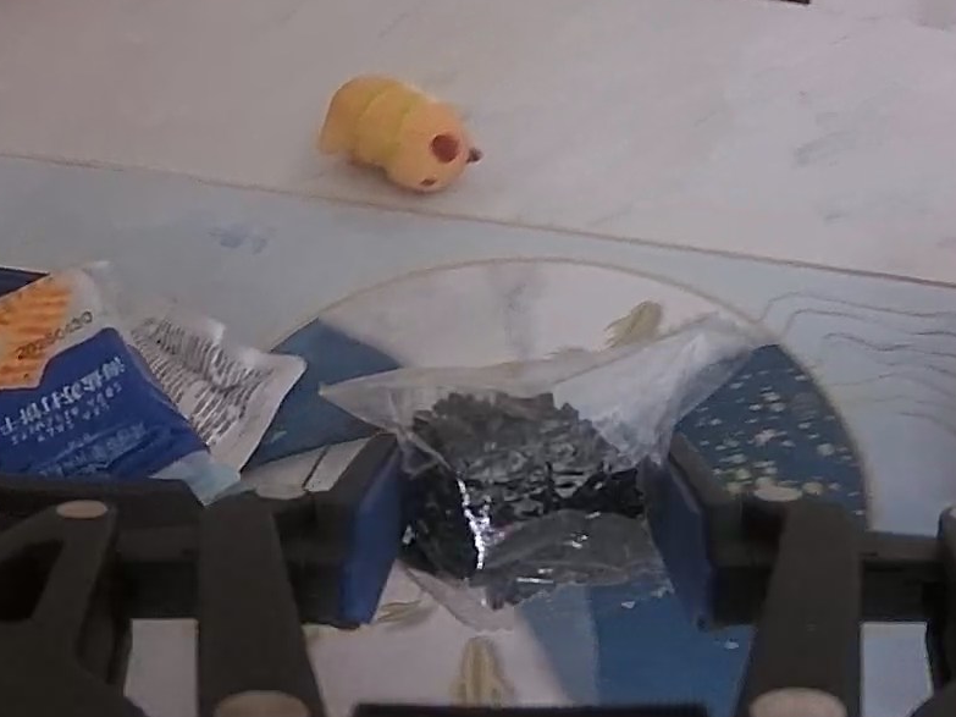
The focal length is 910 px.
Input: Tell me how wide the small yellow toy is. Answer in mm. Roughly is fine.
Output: Side to side, the width of the small yellow toy is about 43mm.
